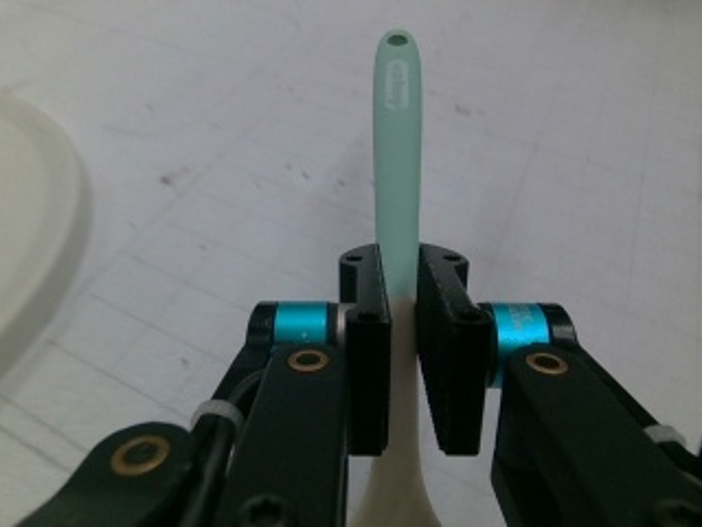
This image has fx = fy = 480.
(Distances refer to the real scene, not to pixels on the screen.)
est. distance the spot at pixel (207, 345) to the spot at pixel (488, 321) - 4.1 inches
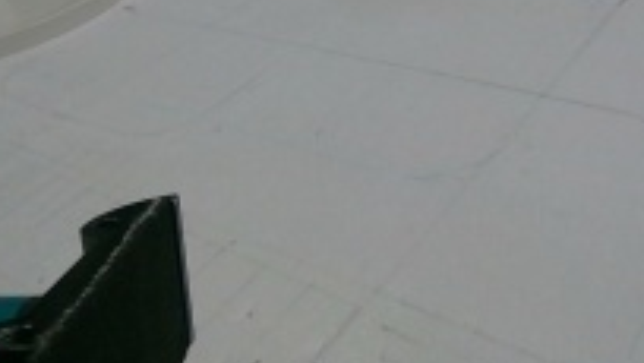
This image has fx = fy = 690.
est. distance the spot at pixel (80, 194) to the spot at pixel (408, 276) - 5.7 inches
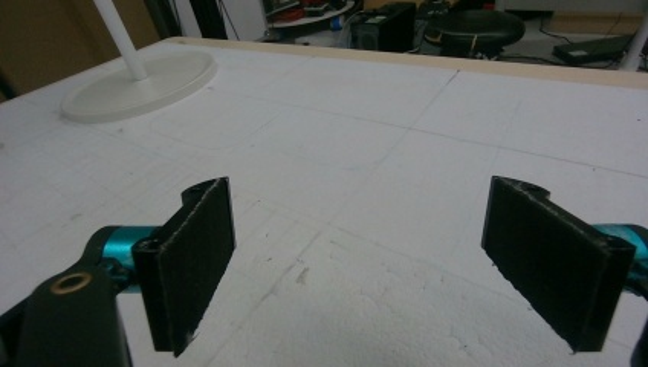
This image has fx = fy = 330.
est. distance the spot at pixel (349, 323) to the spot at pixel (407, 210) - 3.3 inches
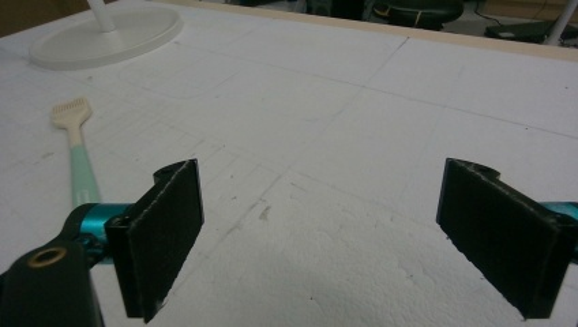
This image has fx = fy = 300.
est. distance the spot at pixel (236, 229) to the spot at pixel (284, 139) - 3.3 inches
